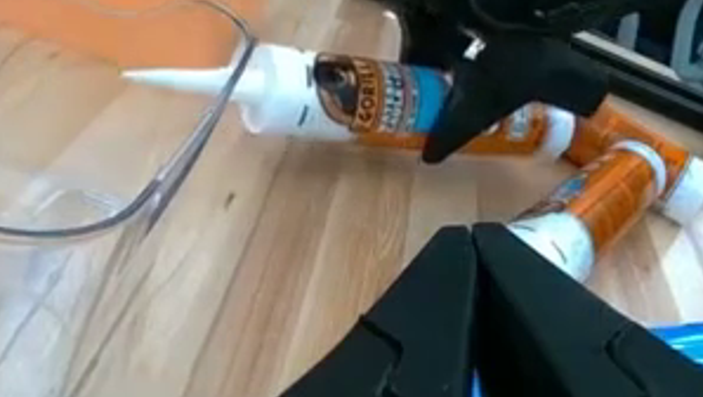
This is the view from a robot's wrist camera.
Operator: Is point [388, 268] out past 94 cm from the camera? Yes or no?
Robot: no
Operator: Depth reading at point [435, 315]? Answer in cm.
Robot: 7.7 cm
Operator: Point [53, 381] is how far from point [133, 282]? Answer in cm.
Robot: 6.0 cm
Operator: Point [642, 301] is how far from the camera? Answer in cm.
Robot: 46.9 cm
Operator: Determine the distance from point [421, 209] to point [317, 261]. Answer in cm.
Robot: 9.7 cm
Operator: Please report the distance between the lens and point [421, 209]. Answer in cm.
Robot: 45.9 cm
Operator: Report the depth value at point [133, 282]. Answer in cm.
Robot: 33.0 cm
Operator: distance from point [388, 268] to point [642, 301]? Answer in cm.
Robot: 17.8 cm
